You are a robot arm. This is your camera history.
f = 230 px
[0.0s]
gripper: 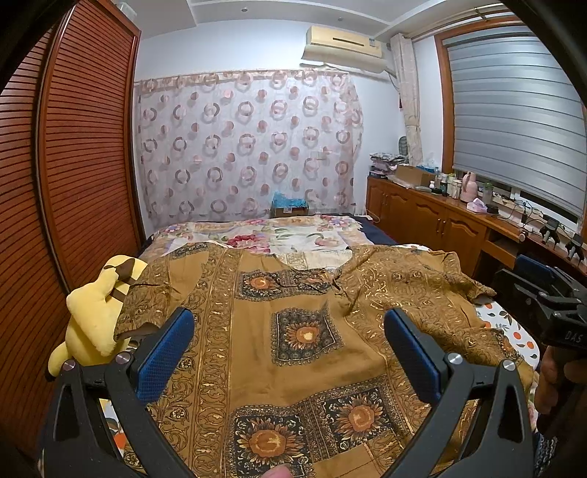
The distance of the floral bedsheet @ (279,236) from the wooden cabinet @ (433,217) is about 3.6 ft.
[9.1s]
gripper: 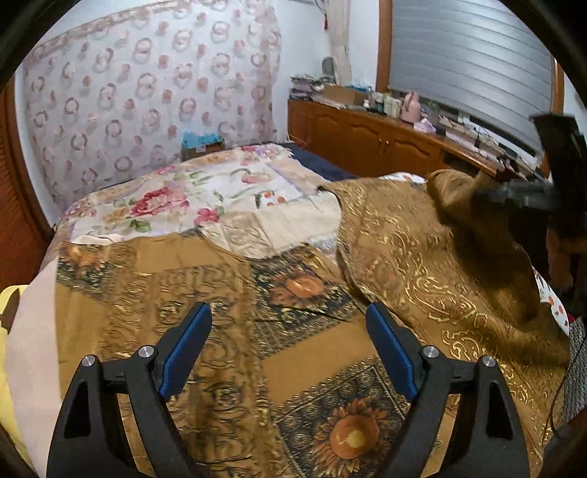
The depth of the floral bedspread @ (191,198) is 2.6 ft.
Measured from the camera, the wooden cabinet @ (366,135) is 4.3 ft away.
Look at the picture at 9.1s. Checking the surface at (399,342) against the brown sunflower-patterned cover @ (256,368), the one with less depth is the surface at (399,342).
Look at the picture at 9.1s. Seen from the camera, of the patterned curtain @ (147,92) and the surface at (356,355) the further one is the patterned curtain @ (147,92).
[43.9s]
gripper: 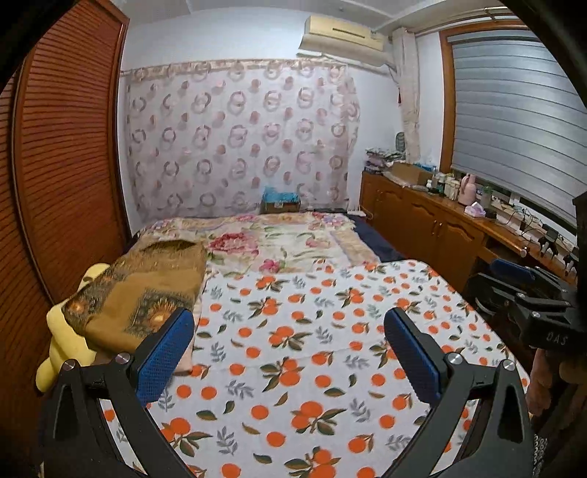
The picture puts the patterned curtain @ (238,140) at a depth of 5.9 ft.
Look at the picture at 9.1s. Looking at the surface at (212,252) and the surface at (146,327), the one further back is the surface at (212,252).
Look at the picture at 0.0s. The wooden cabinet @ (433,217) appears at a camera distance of 4.6 ft.
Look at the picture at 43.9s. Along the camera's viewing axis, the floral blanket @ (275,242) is 3.7 ft out.
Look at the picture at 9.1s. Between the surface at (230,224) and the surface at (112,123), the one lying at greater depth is the surface at (112,123).
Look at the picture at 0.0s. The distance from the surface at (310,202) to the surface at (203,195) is 3.4 ft.
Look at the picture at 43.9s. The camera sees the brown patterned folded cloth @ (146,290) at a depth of 1.0 ft.
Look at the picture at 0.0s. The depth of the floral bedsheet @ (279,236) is 4.1 ft.
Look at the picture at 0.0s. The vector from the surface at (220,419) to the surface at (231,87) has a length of 7.3 ft.
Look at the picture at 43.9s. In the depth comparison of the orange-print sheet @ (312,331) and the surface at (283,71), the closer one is the orange-print sheet @ (312,331).
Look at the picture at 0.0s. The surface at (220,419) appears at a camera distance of 0.6 ft.
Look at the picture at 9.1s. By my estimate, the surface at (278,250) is 0.7 ft from the camera.
